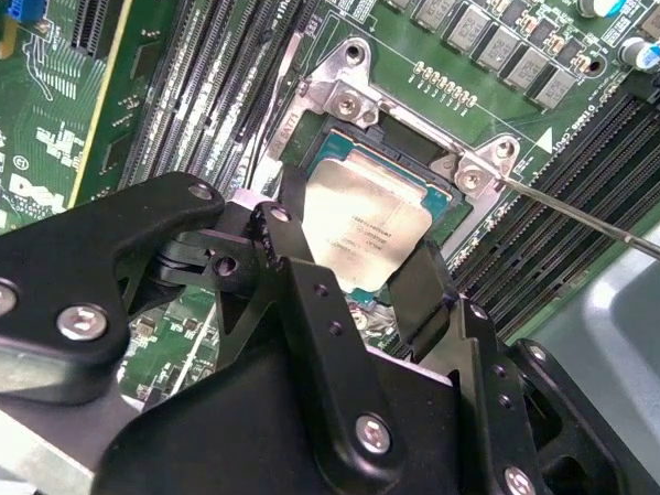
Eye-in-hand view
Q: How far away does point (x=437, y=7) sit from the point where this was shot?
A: It's 11.4 centimetres away.
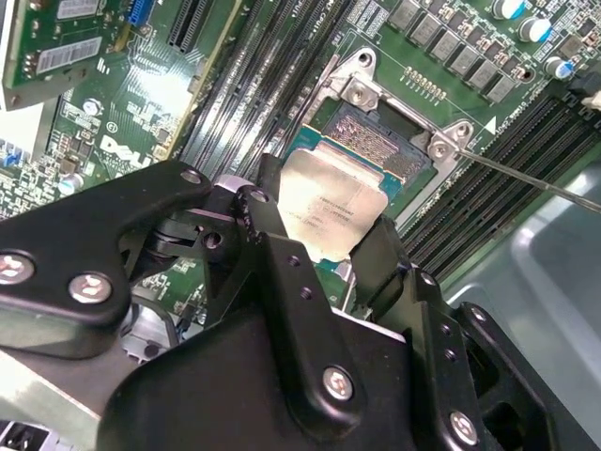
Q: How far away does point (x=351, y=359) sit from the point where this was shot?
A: It's 6.7 centimetres away.
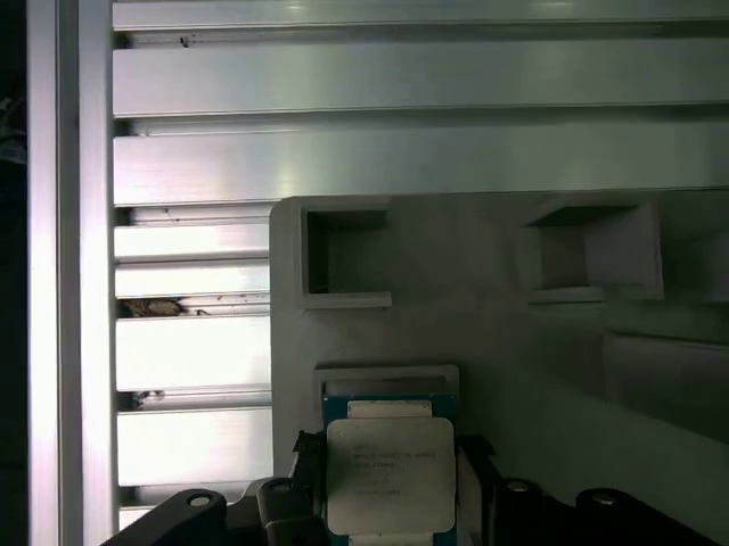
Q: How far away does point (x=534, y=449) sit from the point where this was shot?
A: It's 18.9 centimetres away.
